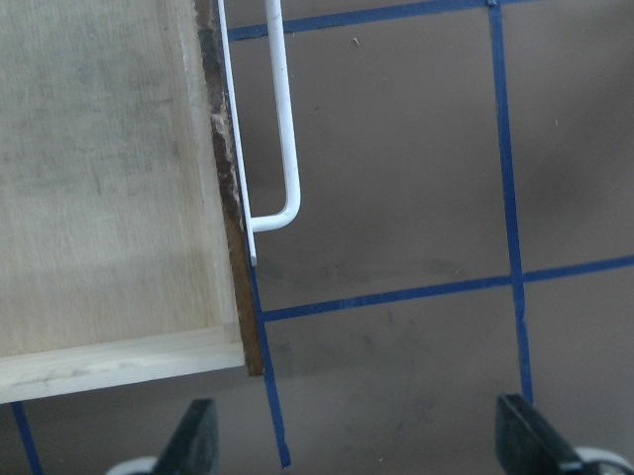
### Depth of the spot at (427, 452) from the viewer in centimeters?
Approximately 43.9 cm.

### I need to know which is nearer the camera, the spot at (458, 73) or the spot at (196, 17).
The nearer one is the spot at (196, 17).

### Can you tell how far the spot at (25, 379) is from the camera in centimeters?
It's roughly 25.4 cm from the lens.

